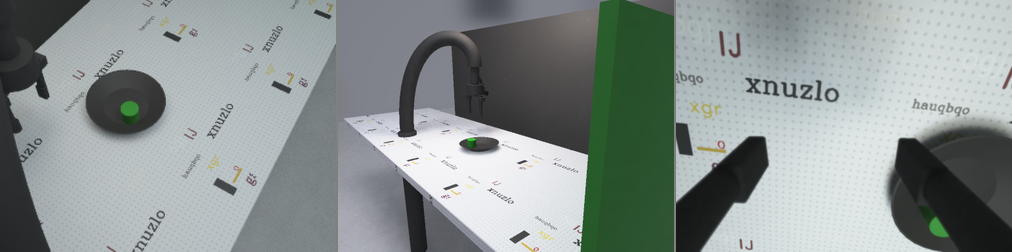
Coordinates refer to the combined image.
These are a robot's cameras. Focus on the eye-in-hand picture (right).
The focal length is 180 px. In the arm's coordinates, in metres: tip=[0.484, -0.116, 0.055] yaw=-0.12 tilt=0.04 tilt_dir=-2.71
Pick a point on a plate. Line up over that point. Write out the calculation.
Plate: at (989, 177)
Spot straight below the gripper: (835, 105)
Offset right in the image: about 0.189 m
Offset up in the image: about -0.085 m
Image right, in the arm's axes = (cos(yaw), sin(yaw)) = (cos(-0.12), sin(-0.12)) = (0.993, -0.120)
Image up, in the arm's axes = (-sin(yaw), cos(yaw)) = (0.120, 0.993)
Move = offset right * image right + offset up * image up = 0.189 * (0.993, -0.120) + (-0.085) * (0.120, 0.993) = (0.177, -0.107) m
Goal = tip + move = (0.484, -0.116) + (0.177, -0.107) = (0.661, -0.223) m
Length of the move = sqrt(0.177^2 + (-0.107)^2) = 0.207 m
Already lined up (within 0.02 m)? 0.207 >= 0.02, so no
